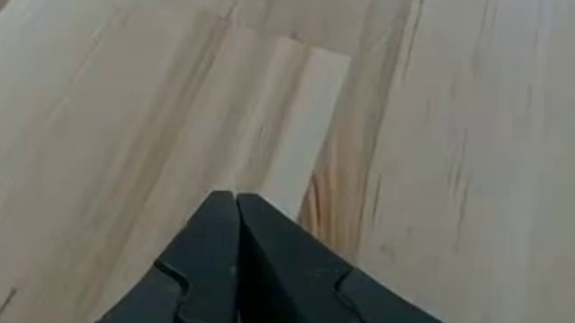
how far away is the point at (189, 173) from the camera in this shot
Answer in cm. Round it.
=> ~12 cm
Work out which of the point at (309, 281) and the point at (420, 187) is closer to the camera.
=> The point at (309, 281)
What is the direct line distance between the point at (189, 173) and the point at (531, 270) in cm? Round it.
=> ~7 cm
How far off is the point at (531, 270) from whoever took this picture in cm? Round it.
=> ~12 cm
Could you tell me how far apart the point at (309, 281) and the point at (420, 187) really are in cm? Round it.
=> ~6 cm
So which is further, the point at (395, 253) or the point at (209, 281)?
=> The point at (395, 253)
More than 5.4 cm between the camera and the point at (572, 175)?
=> Yes
